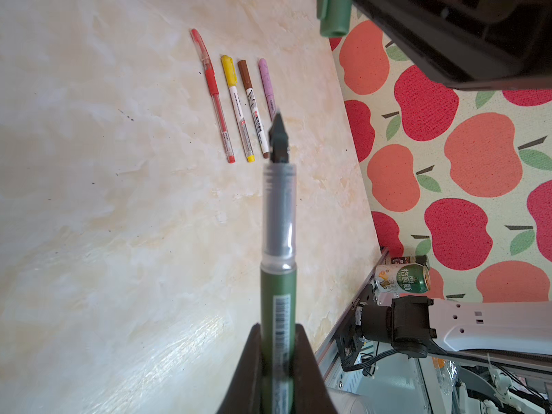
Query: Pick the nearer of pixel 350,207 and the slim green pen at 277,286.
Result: slim green pen at 277,286
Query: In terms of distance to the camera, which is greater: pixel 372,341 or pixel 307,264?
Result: pixel 372,341
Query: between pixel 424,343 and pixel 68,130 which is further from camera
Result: pixel 424,343
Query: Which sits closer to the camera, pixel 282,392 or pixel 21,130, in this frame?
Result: pixel 282,392
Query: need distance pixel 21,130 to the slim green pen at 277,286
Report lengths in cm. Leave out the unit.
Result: 21.5
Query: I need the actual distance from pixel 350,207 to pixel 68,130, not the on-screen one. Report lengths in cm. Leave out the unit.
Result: 52.3
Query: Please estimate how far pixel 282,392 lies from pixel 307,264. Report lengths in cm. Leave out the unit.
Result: 32.6
